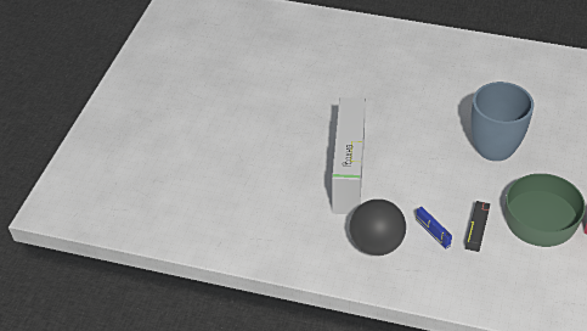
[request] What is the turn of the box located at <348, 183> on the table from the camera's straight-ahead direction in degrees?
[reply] approx. 8°
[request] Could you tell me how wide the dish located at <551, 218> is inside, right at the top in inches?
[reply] approx. 3.6 in
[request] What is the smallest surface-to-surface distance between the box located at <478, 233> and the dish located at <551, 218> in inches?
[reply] approx. 0.7 in
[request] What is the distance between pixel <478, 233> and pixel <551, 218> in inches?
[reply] approx. 3.9 in
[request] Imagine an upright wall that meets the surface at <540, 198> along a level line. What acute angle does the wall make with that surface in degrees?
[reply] approx. 90°
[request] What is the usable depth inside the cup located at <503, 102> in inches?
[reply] approx. 3.0 in
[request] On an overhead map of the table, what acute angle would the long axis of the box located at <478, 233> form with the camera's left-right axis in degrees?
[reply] approx. 72°
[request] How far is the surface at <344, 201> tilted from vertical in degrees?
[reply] approx. 0°
